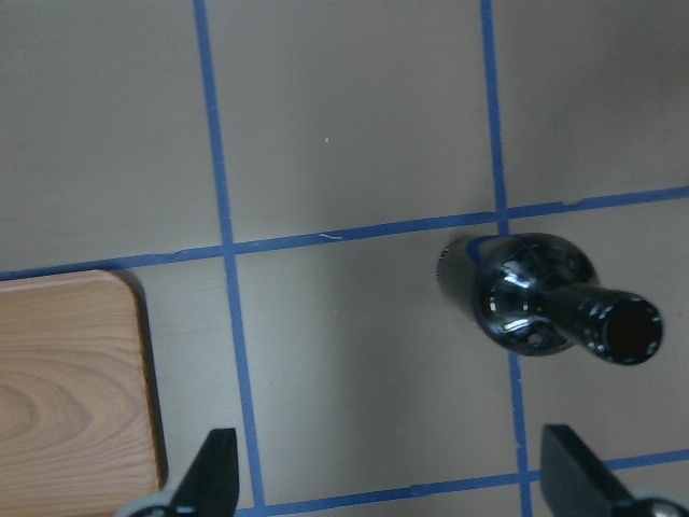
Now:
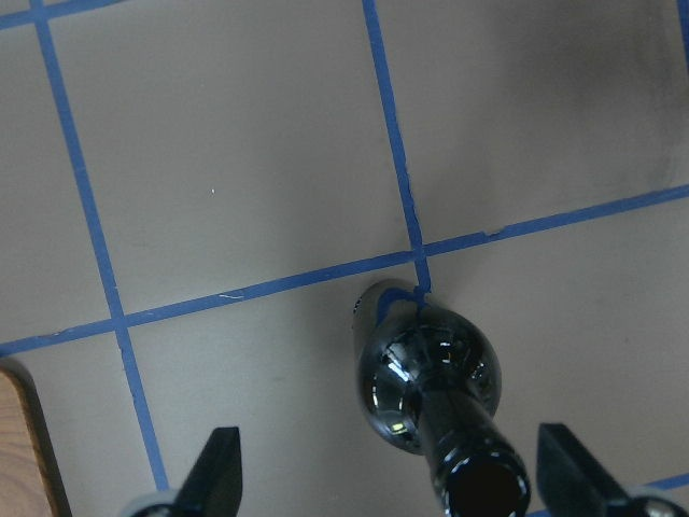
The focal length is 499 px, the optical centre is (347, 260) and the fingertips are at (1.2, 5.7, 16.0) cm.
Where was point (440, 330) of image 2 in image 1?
[550, 248]
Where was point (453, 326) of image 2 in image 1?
[562, 246]
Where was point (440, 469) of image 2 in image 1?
[588, 321]
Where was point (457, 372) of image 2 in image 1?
[572, 272]
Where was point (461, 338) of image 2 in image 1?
[571, 255]
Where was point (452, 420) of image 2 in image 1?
[584, 294]
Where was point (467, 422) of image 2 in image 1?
[598, 292]
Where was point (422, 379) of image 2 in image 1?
[541, 282]
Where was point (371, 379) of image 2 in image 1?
[489, 292]
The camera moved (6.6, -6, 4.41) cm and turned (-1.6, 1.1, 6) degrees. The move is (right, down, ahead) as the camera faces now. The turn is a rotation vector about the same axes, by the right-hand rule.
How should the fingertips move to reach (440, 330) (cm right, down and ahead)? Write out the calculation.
Match in image 1: (550, 248)
Lens distortion: small
Corrected for the turn = (550, 248) rotated by (1.6, -1.1, -6) degrees = (536, 214)
Shift in y = 214 - 330 = -116 px
Pixels from centre = 214 - 260 = -46 px
Depth = (focal length * move down - pixels from centre * move ahead) / shift = (499 * (-6) - (-46) * 4.41) / (-116) = (-2994 - (-202.86)) / (-116) = -2791.14 / (-116) = 24.1 cm
Right of the camera = (x - centre x) * depth / focal length = (440 - 347) * 24.1 / 499 = 4.5 cm
Down from the camera = (y - centre y) * depth / focal length = (330 - 260) * 24.1 / 499 = 3.4 cm
Offset = (right, down, depth) - fingertips = (4.5, 3.4, 24.1) - (1.2, 5.7, 16.0) = (3.3, -2.3, 8.1) cm
Would the fingertips close on that exact spot? no
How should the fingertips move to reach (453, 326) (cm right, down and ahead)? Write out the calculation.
Match in image 1: (562, 246)
Lens distortion: small
Corrected for the turn = (562, 246) rotated by (1.6, -1.1, -6) degrees = (548, 210)
Shift in y = 210 - 326 = -116 px
Pixels from centre = 210 - 260 = -50 px
Depth = (focal length * move down - pixels from centre * move ahead) / shift = (499 * (-6) - (-50) * 4.41) / (-116) = (-2994 - (-220.5)) / (-116) = -2773.5 / (-116) = 23.9 cm
Right of the camera = (x - centre x) * depth / focal length = (453 - 347) * 23.9 / 499 = 5.1 cm
Down from the camera = (y - centre y) * depth / focal length = (326 - 260) * 23.9 / 499 = 3.2 cm
Offset = (right, down, depth) - fingertips = (5.1, 3.2, 23.9) - (1.2, 5.7, 16.0) = (3.9, -2.5, 7.9) cm
Would the fingertips close on that exact spot? no
